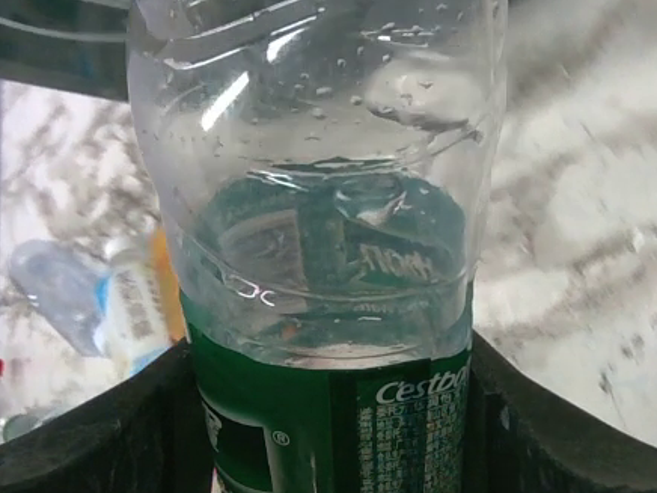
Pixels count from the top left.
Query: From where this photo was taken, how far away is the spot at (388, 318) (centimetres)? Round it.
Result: Around 10 cm
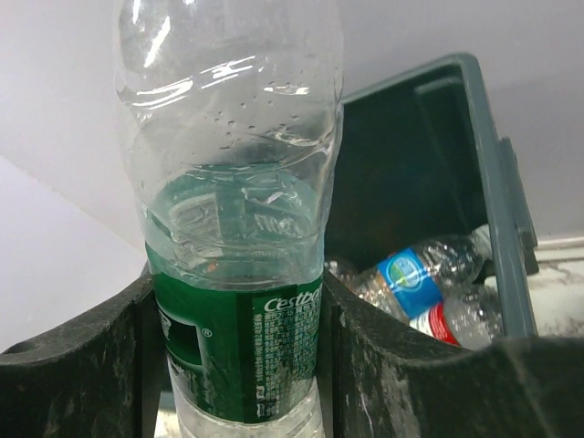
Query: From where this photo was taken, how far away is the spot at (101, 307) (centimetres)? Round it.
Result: Around 10 cm
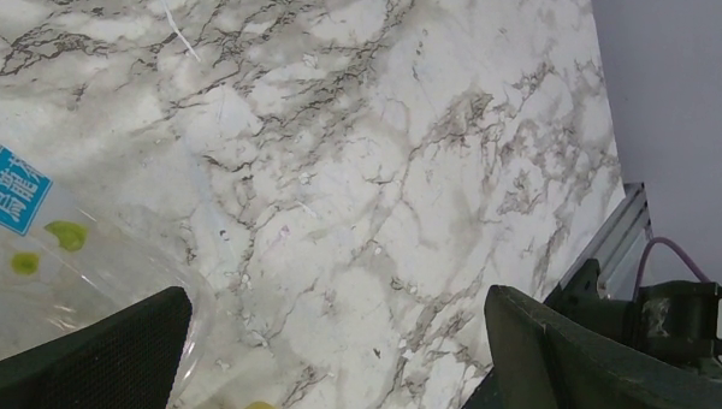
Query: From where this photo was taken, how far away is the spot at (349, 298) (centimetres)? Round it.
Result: Around 31 cm
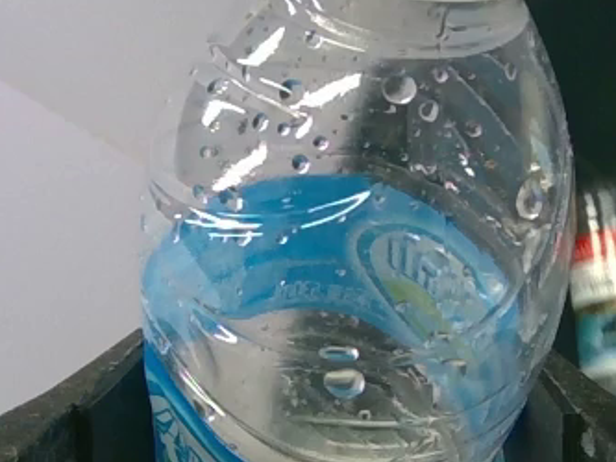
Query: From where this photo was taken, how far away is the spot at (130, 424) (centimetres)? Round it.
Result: Around 12 cm
